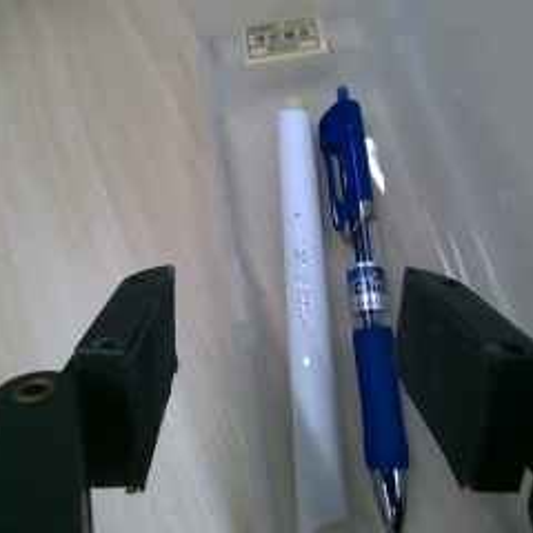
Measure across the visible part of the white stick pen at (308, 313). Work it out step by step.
Actual size ≈ 1.2 cm
Endpoints: (288, 315), (328, 312)
Apparent size = √((328 − 288)² + (315 − 312)²) = 40 px
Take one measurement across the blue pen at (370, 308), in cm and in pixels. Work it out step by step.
Actual size ≈ 1.0 cm
Endpoints: (352, 311), (387, 306)
Apparent size = √((387 − 352)² + (311 − 306)²) = 35 px
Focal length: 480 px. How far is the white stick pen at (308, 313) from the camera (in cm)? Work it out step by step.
Depth = focal length × actual size / apparent size = 480 × 1.2 / 40 = 14.4 cm
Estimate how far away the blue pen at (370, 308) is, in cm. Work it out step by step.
Depth = focal length × actual size / apparent size = 480 × 1.0 / 35 = 13.7 cm
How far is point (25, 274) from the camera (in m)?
0.17
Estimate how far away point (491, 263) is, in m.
0.16
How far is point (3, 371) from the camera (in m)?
0.16
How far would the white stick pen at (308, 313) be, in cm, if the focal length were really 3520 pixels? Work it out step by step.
Depth = focal length × actual size / apparent size = 3520 × 1.2 / 40 = 105.6 cm
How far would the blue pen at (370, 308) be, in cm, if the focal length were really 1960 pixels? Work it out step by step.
Depth = focal length × actual size / apparent size = 1960 × 1.0 / 35 = 56.0 cm
